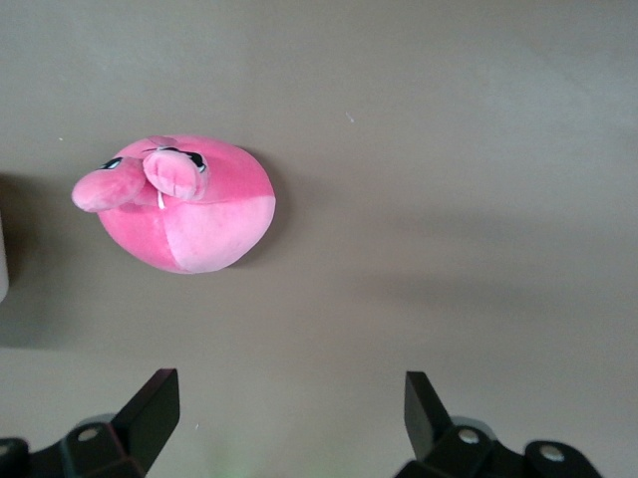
Relative to the gripper, the toy seen at [178, 204] is on the left.
In the camera picture, the vertical way to aim at the toy seen at [178, 204] is up.
The remaining forward travel before the fingers are even with the toy seen at [178, 204] is 7.9 in.
